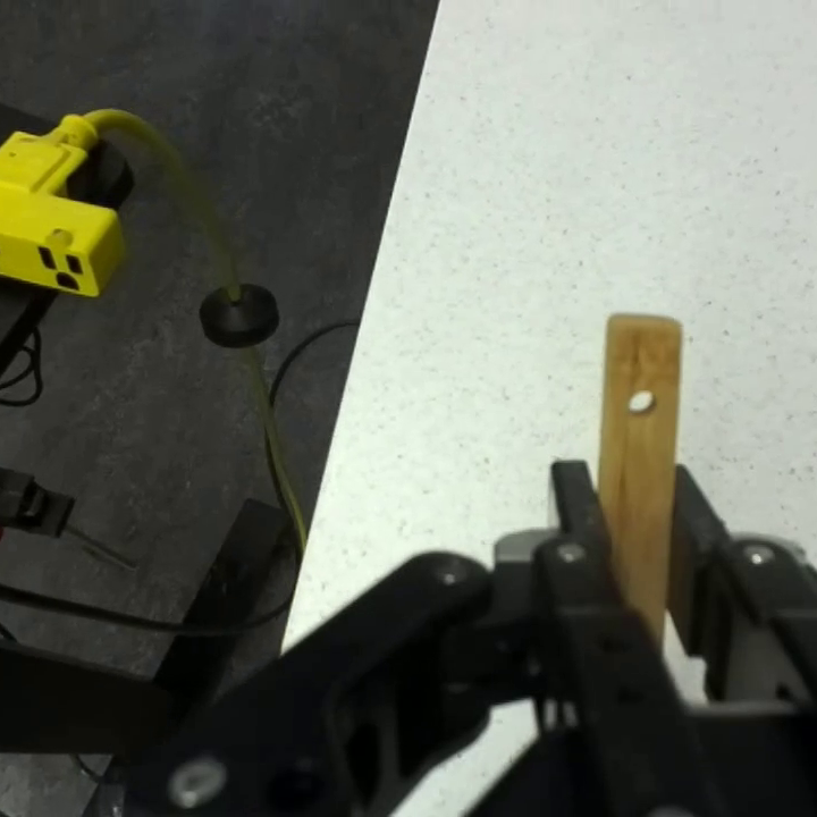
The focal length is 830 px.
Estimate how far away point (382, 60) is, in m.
1.594
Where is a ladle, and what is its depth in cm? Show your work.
Pixel: (642, 454)
Opposite edges: (597, 477), (674, 481)
Apparent size = sqrt((674 - 597)^2 + (481 - 477)^2) = 77 px
Real size ≈ 1.3 cm
Distance from the camera = focal length * real size / apparent size = 830 * 1.3 / 77 = 14.0 cm
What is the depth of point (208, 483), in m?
1.229
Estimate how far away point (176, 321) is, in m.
1.343
